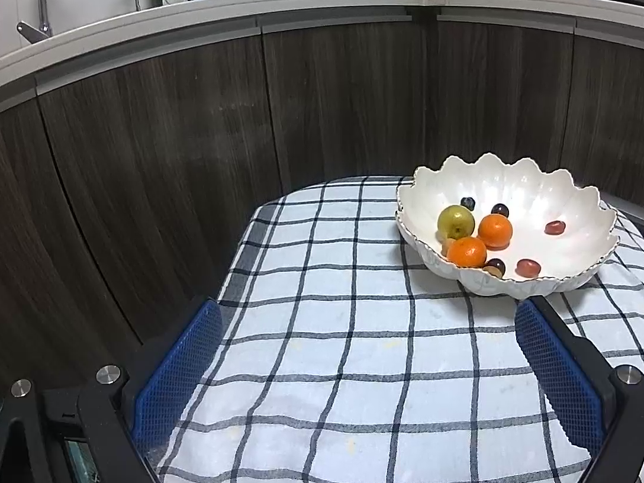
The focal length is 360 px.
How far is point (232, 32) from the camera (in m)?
0.544
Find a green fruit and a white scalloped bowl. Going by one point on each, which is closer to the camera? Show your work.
Green fruit: at (456, 221), depth ≈ 43.8 cm
White scalloped bowl: at (538, 197), depth ≈ 50.2 cm
Compare the depths: 43.8 < 50.2
Closer: green fruit
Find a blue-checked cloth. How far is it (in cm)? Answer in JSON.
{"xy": [370, 411], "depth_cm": 26.4}
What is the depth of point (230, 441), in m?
0.227
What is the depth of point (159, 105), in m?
0.503
